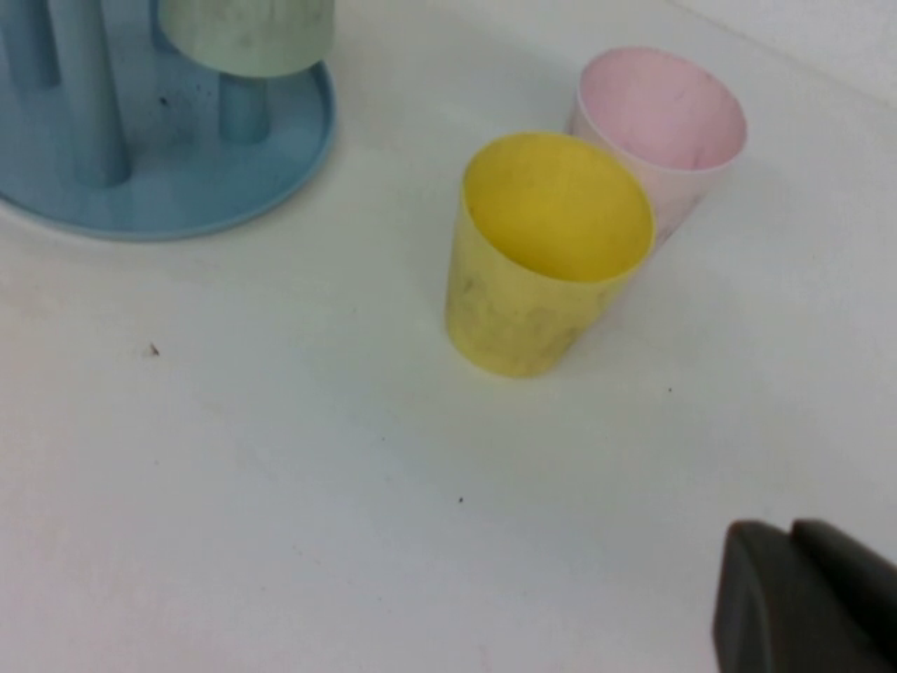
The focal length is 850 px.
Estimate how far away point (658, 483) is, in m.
0.36
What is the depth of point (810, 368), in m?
0.41
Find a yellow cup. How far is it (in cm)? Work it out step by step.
Position in the image: (555, 220)
Edges: (532, 375), (569, 136)
Size in pixels = √((569 - 532)² + (375 - 136)²) = 242 px
True size ≈ 10.0 cm
Depth = focal length × true size / size in pixels = 850 × 10.0 / 242 = 35.1 cm
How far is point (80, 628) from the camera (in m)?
0.28
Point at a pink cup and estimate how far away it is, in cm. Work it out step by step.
Position in the image: (649, 105)
Edges: (605, 54), (709, 189)
Size in pixels = √((709 - 605)² + (189 - 54)²) = 170 px
True size ≈ 7.6 cm
Depth = focal length × true size / size in pixels = 850 × 7.6 / 170 = 38.0 cm
